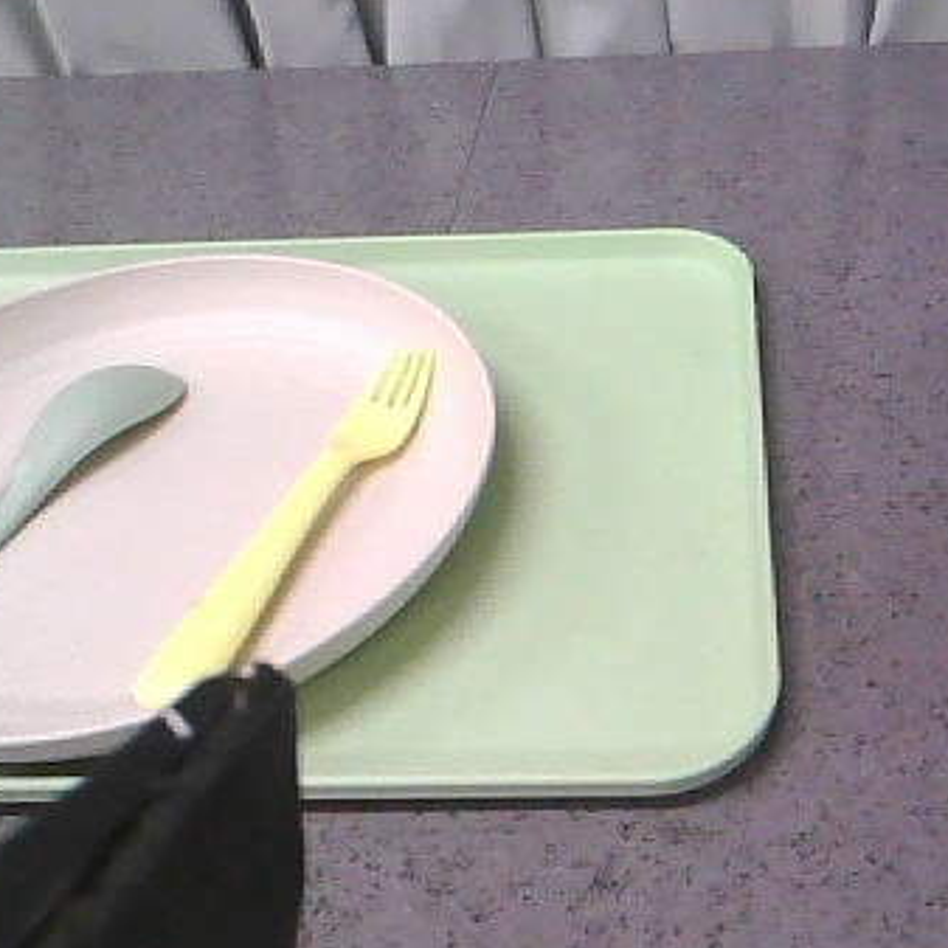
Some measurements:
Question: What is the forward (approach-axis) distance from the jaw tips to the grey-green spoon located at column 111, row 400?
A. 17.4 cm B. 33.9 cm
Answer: B

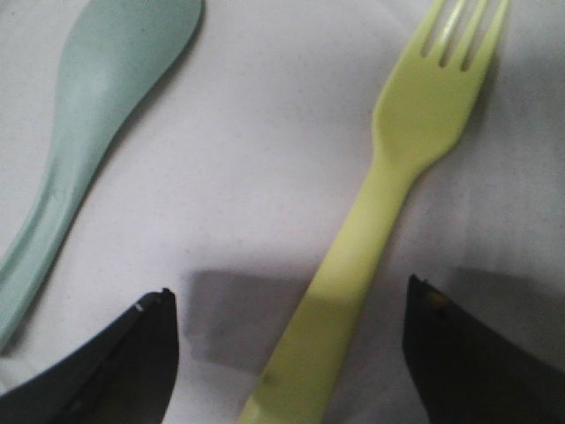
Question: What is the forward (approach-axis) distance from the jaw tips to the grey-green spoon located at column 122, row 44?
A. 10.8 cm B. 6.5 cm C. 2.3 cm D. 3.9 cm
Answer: D

